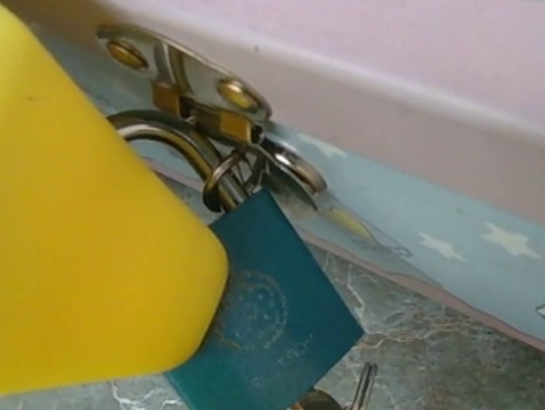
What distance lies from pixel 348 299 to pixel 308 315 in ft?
0.192

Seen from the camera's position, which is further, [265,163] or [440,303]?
[440,303]

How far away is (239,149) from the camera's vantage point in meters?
0.082

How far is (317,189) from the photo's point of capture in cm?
8.2

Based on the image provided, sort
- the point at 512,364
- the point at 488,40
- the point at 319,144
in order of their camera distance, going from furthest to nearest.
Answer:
1. the point at 512,364
2. the point at 319,144
3. the point at 488,40

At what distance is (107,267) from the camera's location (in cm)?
6.4

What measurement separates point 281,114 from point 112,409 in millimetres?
112

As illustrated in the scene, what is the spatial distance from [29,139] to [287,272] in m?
0.040

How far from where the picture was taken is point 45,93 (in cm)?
5.4

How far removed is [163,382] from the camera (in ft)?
0.495

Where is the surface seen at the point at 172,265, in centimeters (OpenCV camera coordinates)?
(-1.1, 0.7, 7.1)

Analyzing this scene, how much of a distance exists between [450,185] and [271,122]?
0.069ft

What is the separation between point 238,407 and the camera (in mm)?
81

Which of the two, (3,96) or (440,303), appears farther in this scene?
(440,303)

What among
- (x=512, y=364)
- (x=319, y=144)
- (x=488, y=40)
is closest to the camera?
(x=488, y=40)

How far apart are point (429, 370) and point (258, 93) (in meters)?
0.086

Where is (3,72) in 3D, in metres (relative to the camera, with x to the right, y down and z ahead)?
(-0.021, -0.010, 0.051)

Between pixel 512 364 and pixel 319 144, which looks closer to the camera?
pixel 319 144

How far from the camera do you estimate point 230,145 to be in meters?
0.084

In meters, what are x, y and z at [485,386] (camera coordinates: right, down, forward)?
(0.044, 0.037, 0.123)

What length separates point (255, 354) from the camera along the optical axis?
8.1 cm

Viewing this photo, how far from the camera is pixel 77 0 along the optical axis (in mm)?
67
